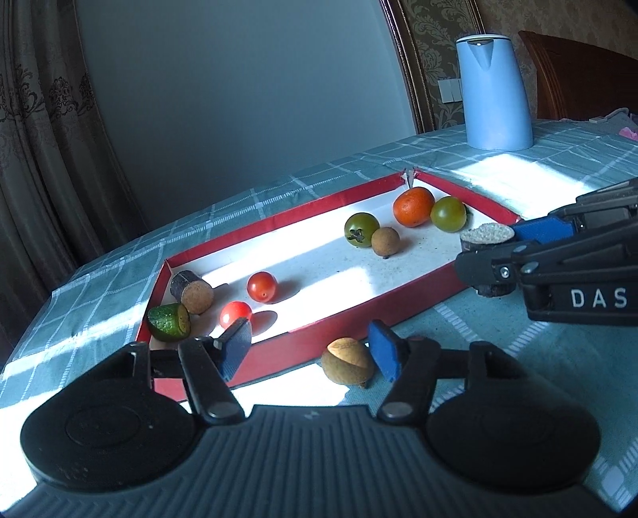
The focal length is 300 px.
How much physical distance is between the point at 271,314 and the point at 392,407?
0.603 ft

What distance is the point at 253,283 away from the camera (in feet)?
0.807

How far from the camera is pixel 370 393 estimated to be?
0.151 metres

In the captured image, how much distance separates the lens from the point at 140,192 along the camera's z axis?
3.853ft

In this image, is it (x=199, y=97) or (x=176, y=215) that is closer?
(x=199, y=97)

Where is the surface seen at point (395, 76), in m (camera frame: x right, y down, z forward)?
(0.323, -0.673, 0.958)

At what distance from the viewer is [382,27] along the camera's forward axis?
865mm

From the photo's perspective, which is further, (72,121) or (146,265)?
(72,121)

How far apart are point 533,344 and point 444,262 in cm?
11.4

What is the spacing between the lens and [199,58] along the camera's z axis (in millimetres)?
935

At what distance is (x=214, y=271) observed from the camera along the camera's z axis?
0.329 metres

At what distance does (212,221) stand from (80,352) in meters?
0.308

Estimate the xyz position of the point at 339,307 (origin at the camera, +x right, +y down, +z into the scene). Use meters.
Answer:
(0.022, 0.042, 0.226)

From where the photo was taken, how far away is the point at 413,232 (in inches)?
11.40

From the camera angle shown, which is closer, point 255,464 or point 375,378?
point 255,464

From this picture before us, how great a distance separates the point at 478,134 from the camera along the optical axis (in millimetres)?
491

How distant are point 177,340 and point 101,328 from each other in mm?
155

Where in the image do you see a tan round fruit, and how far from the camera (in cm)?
(348, 361), 15.4 cm
